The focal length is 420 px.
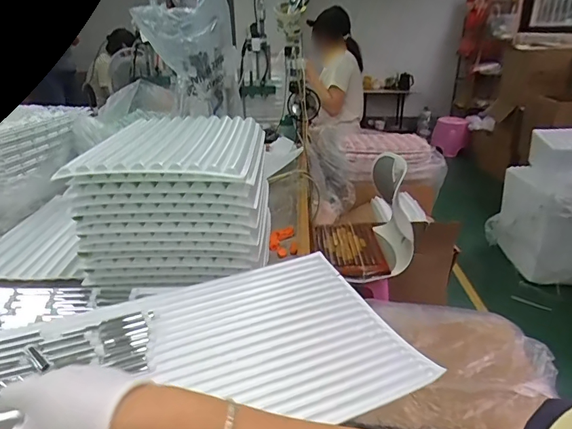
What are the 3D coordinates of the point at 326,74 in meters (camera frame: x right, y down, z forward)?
(0.232, -0.798, 2.420)

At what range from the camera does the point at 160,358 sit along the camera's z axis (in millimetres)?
521

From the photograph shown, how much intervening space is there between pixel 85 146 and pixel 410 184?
1523 mm

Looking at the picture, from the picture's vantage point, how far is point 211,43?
1072 mm

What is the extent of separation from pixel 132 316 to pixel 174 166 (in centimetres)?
23.5

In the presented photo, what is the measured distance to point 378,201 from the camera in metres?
2.00

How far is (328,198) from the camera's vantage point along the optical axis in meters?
2.07

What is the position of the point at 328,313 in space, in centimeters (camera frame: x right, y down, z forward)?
(6.0, 13.8, 59.0)

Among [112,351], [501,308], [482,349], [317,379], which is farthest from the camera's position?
[501,308]

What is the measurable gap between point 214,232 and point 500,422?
2.130 feet

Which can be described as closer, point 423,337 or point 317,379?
point 317,379

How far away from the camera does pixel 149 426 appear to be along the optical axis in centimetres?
29.2

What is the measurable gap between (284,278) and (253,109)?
56.69 inches

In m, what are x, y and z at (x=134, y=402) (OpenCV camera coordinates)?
(-0.108, 0.133, 0.300)

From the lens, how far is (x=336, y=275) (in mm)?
668

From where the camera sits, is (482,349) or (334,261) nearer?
(482,349)

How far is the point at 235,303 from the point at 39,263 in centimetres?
52.9

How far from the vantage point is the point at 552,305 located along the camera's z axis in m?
2.00

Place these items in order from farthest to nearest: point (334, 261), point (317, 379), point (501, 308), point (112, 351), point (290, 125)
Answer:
point (501, 308) > point (290, 125) > point (334, 261) > point (112, 351) > point (317, 379)

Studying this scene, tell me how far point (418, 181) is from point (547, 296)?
2.785ft

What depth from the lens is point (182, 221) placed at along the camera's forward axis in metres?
0.72

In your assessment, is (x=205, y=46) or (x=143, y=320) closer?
(x=143, y=320)

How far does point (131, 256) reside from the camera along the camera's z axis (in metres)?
0.75
